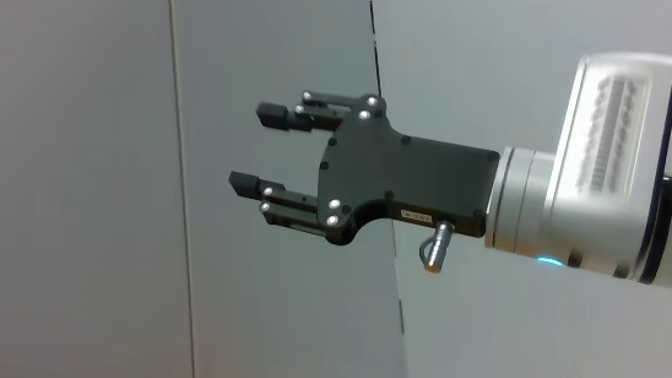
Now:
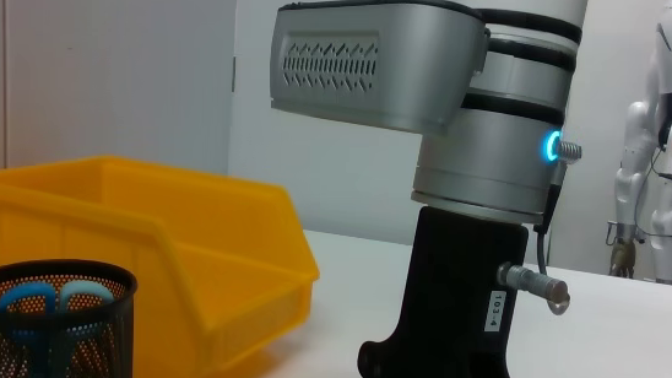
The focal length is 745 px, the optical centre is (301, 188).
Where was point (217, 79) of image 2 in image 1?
[385, 323]
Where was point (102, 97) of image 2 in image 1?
[278, 357]
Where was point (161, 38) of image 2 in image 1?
[326, 294]
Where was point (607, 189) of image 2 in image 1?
out of view
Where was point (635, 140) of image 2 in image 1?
out of view
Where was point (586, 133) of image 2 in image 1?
out of view
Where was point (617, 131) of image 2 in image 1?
out of view
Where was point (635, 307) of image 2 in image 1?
out of view
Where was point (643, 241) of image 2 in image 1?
out of view
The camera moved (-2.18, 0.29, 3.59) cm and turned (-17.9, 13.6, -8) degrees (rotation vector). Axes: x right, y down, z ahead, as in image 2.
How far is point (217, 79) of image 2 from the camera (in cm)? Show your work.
In image 1: (385, 323)
Lens distortion: small
With the camera's turn undone = (385, 323) rotated by (17.9, -13.6, 8) degrees = (203, 86)
Parallax in x = 203 - 217 = -14 px
Pixels from centre = 203 - 301 = -98 px
Depth = (focal length · move right - pixels from centre · move ahead) / parallax = (745 · (-2.18) - (-98) · 3.59) / (-14) = (-1624.1 - (-351.82)) / (-14) = -1272.28 / (-14) = 90.9 cm
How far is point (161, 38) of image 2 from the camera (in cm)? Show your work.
In image 1: (326, 294)
Lens distortion: small
With the camera's turn undone = (326, 294) rotated by (17.9, -13.6, 8) degrees = (147, 48)
Parallax in x = 147 - 161 = -14 px
Pixels from centre = 147 - 301 = -154 px
Depth = (focal length · move right - pixels from centre · move ahead) / parallax = (745 · (-2.18) - (-154) · 3.59) / (-14) = (-1624.1 - (-552.86)) / (-14) = -1071.24 / (-14) = 76.5 cm
